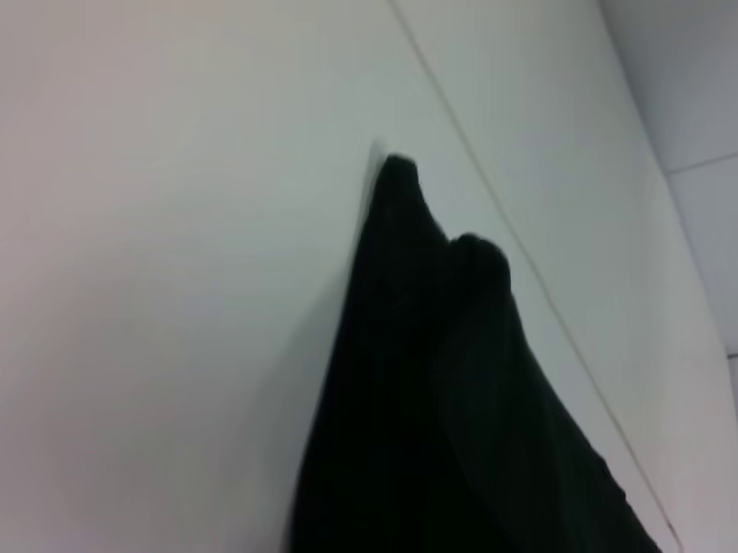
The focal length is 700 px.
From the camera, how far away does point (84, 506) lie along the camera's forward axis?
131 millimetres

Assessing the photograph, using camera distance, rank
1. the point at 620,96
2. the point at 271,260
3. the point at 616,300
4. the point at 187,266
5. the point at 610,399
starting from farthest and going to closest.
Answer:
the point at 620,96, the point at 616,300, the point at 610,399, the point at 271,260, the point at 187,266

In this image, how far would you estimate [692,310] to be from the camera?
906mm

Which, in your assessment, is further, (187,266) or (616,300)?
(616,300)

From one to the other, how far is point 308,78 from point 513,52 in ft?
0.867

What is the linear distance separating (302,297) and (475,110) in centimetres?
20.7

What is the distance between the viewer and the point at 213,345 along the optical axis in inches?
6.63

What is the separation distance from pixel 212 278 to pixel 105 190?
0.034 meters

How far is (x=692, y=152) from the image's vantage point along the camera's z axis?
0.927 m

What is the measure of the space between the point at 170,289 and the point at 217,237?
2.3 cm

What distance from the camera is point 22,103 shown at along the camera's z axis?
0.139m

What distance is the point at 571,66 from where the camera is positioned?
601mm

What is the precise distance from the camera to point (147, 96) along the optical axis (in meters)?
0.169

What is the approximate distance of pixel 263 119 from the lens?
0.207 meters

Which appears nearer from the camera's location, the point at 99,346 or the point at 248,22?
the point at 99,346

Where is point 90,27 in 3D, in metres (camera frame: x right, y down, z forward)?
(-0.060, -0.057, 0.158)

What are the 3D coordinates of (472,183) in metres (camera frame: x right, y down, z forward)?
(0.054, -0.048, 0.344)

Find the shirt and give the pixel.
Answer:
[461,416]
